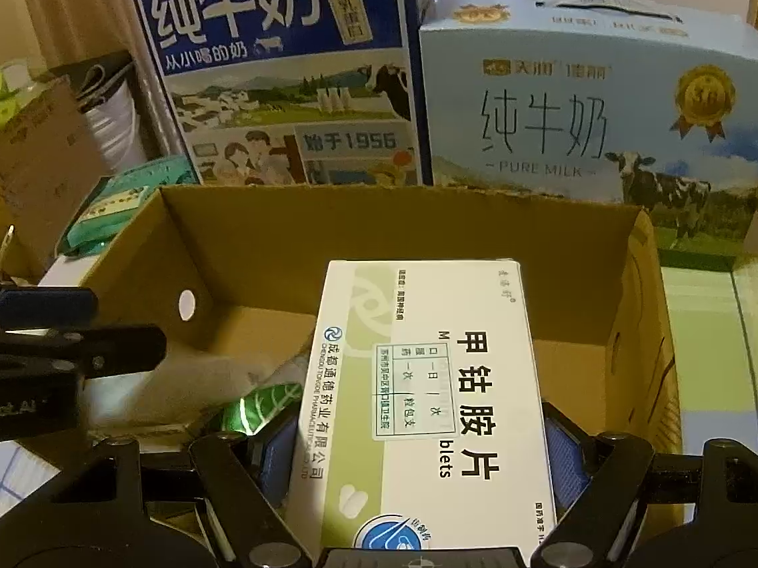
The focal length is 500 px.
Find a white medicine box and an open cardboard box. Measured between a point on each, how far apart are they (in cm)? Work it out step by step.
White medicine box: pixel (429, 405), depth ~ 12.6 cm
Open cardboard box: pixel (395, 246), depth ~ 31.7 cm
Offset in the image plane ~ 6.1 cm
Depth offset = 31.7 - 12.6 = 19.1 cm
Distance = sqrt(offset in the image plane**2 + depth offset**2) = sqrt(6.1**2 + 19.1**2) = 20.1 cm
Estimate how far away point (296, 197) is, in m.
0.305
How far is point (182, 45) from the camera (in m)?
0.323
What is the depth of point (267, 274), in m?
0.366
